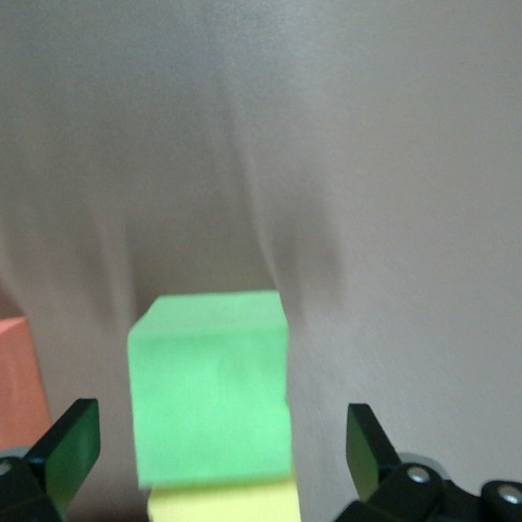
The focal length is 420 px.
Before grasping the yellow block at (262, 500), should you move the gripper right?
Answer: yes
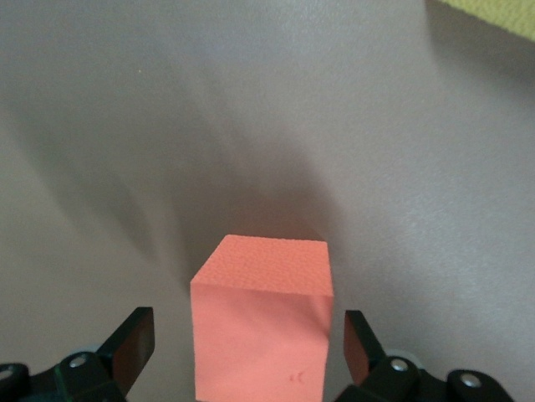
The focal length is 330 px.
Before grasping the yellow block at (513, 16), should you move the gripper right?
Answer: yes
